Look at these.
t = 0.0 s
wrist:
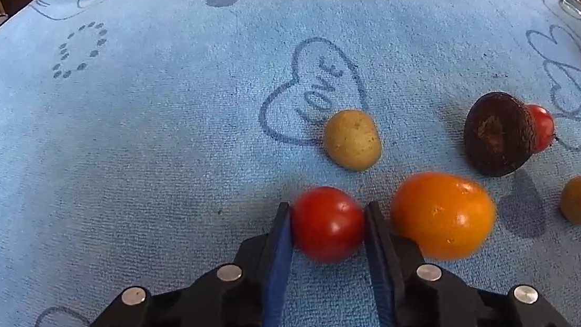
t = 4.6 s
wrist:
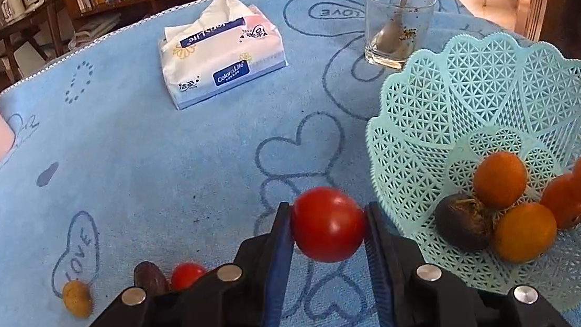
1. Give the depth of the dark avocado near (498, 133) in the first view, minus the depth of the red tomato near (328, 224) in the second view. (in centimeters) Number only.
3.3
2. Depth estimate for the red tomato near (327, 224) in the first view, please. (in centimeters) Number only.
10.5
